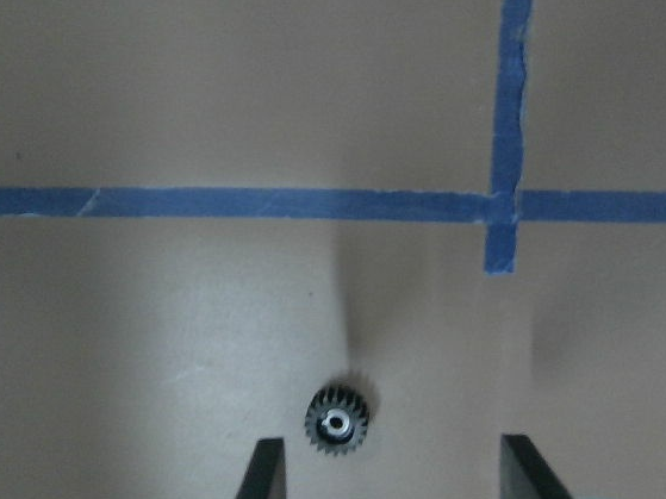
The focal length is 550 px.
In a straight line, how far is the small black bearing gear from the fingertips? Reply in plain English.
0.035 m in a straight line.

